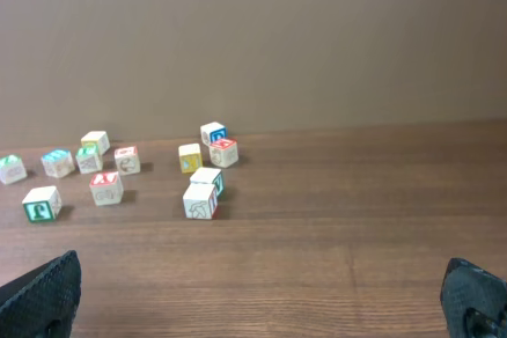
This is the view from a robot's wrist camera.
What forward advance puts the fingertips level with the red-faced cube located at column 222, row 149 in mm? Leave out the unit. 402
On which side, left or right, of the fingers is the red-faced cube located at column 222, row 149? left
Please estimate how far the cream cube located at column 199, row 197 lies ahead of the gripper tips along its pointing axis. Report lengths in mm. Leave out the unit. 283
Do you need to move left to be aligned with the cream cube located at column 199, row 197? Yes.
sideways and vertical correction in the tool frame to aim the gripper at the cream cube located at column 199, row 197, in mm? left 71; down 164
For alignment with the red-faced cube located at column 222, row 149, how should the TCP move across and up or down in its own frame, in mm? left 57; down 164
